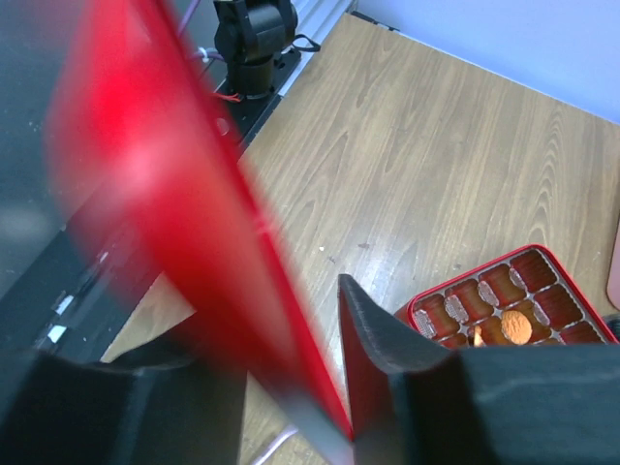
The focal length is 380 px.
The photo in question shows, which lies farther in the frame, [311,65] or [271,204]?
[311,65]

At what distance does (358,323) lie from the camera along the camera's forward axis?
0.319 feet

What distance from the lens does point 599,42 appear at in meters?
0.551

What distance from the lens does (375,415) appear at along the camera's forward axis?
70 mm

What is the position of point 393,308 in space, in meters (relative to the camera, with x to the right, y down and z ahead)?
(0.091, 0.083, 0.427)

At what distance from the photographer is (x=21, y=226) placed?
417mm

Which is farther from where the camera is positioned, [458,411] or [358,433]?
[358,433]

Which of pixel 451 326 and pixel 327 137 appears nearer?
pixel 451 326

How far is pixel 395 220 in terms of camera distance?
1.561ft

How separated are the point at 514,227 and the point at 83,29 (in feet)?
2.194

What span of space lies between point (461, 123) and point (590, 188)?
0.662ft

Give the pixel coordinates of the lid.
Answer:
[194, 213]

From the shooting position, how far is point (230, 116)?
510mm

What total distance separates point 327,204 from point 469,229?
18.3cm

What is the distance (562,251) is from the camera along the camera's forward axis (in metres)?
0.483

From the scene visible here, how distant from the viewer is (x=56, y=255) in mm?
409

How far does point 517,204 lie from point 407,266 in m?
0.189

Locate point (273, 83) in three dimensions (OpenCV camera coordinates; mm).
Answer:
(-55, -214, 539)
